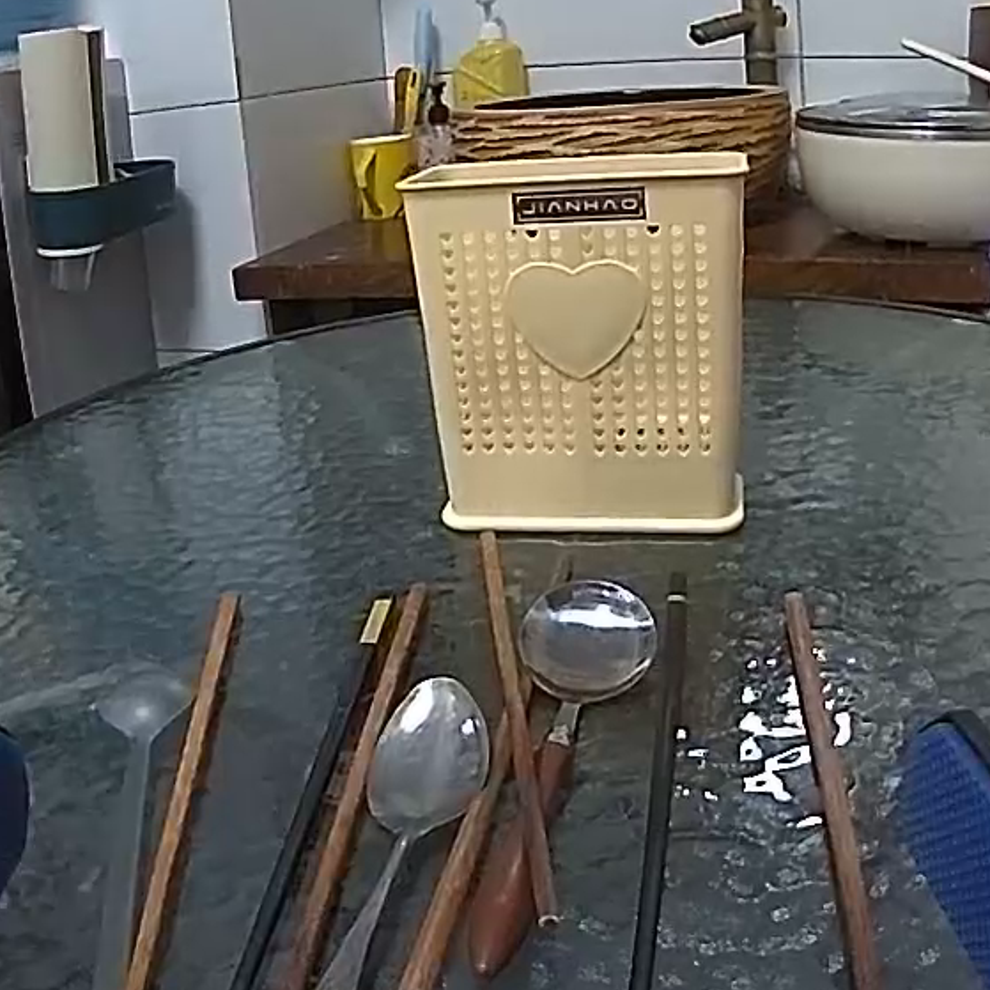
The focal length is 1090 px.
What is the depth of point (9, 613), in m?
0.444
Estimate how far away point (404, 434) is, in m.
0.623
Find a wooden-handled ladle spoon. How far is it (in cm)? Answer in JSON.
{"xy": [587, 645], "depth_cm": 35.4}
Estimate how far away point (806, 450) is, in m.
0.543
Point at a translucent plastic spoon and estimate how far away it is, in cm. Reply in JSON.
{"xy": [130, 822], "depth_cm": 30.5}
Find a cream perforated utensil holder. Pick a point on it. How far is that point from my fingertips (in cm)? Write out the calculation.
Where the fingertips would meet: pixel (467, 704), depth ≈ 12.9 cm
Cream perforated utensil holder: pixel (581, 348), depth ≈ 44.8 cm
Forward = object depth - fingertip depth = 44.8 - 12.9 = 31.9 cm
Right of the fingertips ≈ 5.0 cm
Down from the fingertips ≈ -6.0 cm
Total distance = sqrt(forward^2 + right^2 + down^2) = sqrt(31.9^2 + 5.0^2 + (-6.0)^2) = 32.8 cm
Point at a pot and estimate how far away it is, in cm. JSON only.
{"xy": [932, 167], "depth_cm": 91.8}
